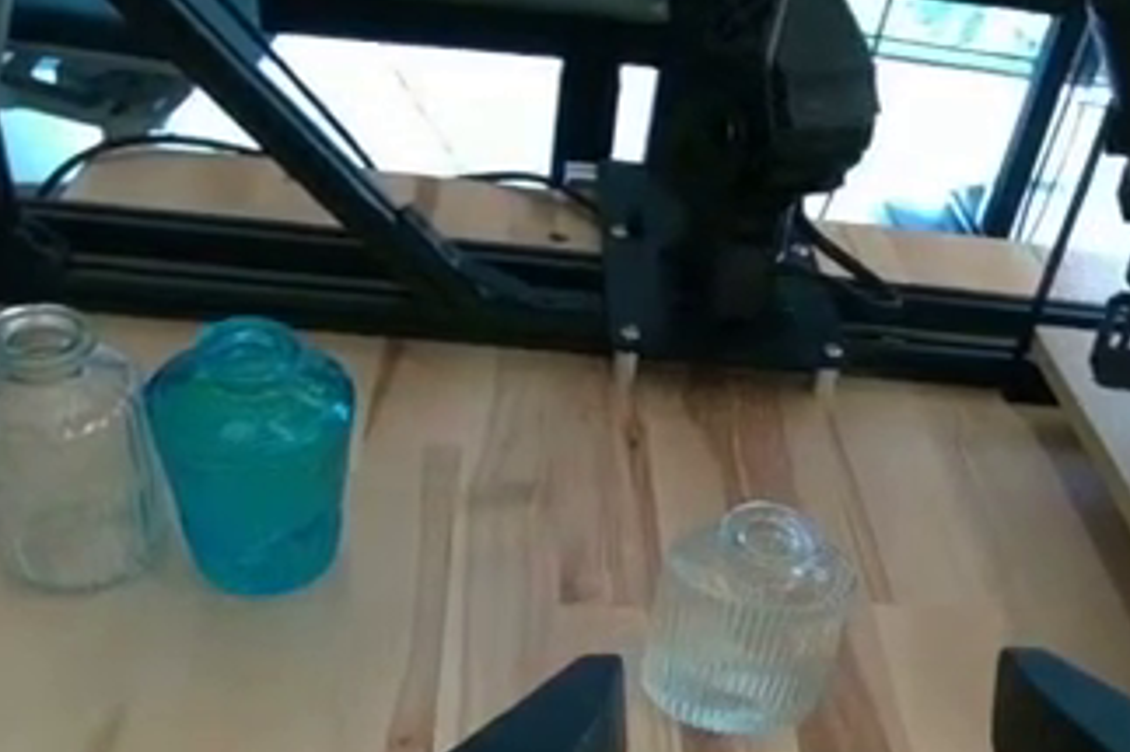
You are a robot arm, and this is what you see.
(1) What's the actual width across the blue vase near column 253, row 400 (cm)?
Solution: About 6.3 centimetres
(2) From the image, estimate how long the blue vase near column 253, row 400 really is. Measure in cm.
Solution: About 10.3 centimetres
